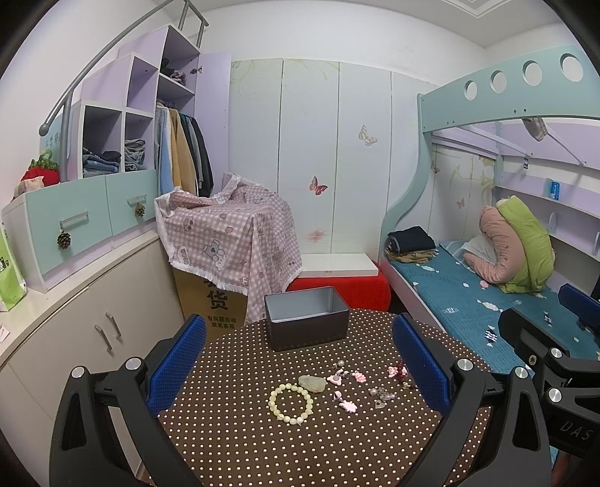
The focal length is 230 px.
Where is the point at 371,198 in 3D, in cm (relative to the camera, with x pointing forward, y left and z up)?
(161.5, -51.3, 38.8)

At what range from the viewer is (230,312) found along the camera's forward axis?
1051 millimetres

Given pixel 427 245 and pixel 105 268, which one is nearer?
pixel 105 268

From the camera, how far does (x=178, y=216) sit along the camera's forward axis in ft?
2.974

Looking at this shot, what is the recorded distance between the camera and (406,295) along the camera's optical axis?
1253mm

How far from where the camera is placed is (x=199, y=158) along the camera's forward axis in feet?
4.109

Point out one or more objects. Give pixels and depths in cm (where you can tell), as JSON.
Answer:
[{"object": "carton", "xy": [215, 306], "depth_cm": 104.3}, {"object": "white board", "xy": [338, 266], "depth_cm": 152.1}, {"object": "open dark box", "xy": [306, 317]}, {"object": "pale bead bracelet", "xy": [291, 403]}, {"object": "teal sheet", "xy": [469, 296], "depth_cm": 101.9}, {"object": "cabinet", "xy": [94, 318]}]

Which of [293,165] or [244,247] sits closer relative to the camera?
[244,247]

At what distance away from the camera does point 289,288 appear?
1.424m

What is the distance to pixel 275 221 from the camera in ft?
4.004

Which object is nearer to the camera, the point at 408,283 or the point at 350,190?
the point at 408,283

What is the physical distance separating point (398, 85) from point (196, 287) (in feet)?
6.247

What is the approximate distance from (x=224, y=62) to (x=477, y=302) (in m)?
2.202

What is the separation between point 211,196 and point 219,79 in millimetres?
864

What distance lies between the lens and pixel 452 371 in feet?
0.201

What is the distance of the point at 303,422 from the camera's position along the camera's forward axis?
9.87 inches

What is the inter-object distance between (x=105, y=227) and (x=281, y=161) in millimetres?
1193

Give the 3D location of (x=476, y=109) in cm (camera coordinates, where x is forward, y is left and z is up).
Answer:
(76.4, -89.9, 73.0)
